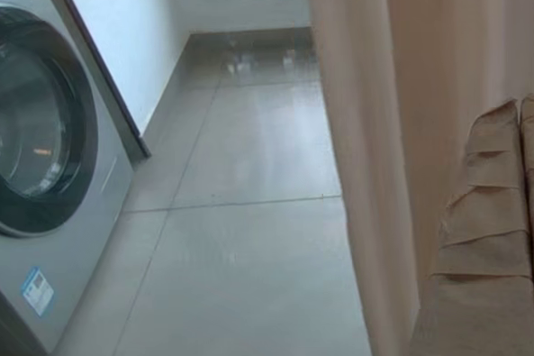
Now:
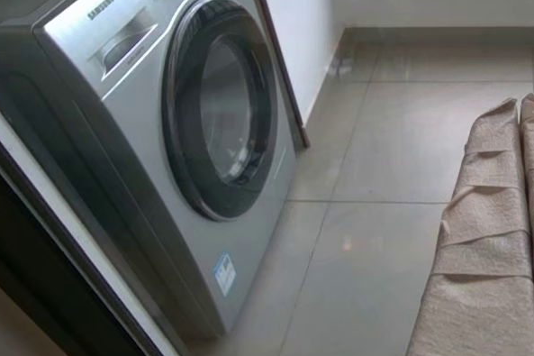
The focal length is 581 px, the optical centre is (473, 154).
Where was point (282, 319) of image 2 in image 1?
[113, 333]
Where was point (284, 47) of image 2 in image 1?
[106, 55]
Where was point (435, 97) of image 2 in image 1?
[284, 97]
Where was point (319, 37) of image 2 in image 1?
[155, 44]
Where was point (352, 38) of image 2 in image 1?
[198, 44]
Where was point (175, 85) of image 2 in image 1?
out of view
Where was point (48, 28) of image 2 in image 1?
out of view
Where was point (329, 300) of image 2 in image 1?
[163, 308]
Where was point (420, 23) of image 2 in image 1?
[270, 25]
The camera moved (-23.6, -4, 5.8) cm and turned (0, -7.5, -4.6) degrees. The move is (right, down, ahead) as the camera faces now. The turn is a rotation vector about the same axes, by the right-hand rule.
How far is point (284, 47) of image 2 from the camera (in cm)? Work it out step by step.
Match in image 1: (106, 55)
Lens distortion: too large to triangulate
Depth ≈ 164.7 cm
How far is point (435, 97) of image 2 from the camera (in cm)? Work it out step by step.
Match in image 1: (284, 97)
Lens distortion: small
With the camera's turn undone = (284, 97) rotated by (0, 7.5, 4.6) degrees = (370, 87)
Shift in x = 370 - 435 = -65 px
Pixels from centre = 370 - 473 = -103 px
Depth = (focal length * move right - pixels from centre * move ahead) / shift = (581 * (-23.6) - (-103) * 5.8) / (-65) = (-13711.6 - (-597.4)) / (-65) = -13114.2 / (-65) = 201.8 cm
